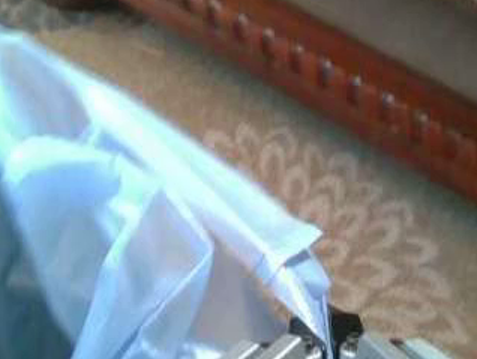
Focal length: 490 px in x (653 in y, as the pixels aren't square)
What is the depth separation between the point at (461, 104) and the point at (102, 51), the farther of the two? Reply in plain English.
Around 27.9 cm deeper.

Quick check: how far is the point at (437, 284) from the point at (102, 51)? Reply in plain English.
Approximately 55.1 cm.

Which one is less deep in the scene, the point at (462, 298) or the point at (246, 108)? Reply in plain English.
That's the point at (462, 298).

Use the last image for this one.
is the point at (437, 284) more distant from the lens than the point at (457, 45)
yes

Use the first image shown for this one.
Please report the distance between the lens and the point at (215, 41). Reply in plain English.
Roughly 64.5 cm.

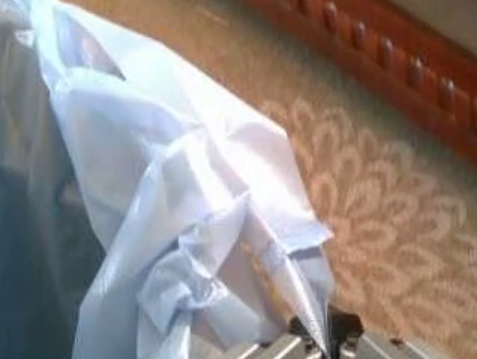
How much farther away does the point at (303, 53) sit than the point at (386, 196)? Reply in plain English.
16.8 cm farther.

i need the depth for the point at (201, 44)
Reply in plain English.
About 75.3 cm from the camera.

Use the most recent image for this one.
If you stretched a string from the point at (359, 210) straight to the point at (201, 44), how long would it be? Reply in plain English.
Close to 32.2 cm.

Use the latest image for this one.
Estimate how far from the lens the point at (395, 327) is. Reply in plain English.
48.2 cm, roughly.

